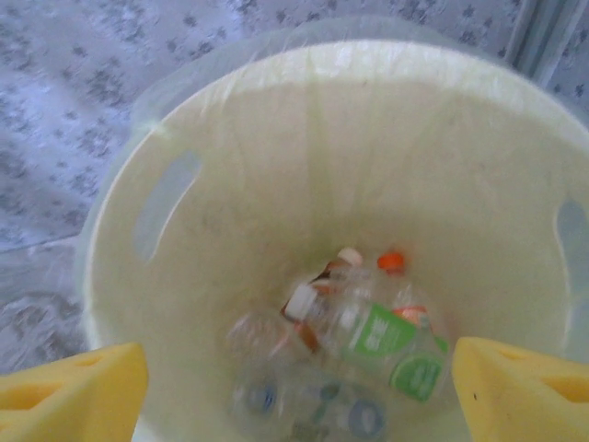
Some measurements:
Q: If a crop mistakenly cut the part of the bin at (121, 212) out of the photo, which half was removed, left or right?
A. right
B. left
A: B. left
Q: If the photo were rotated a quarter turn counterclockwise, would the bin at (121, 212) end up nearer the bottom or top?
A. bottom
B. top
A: A. bottom
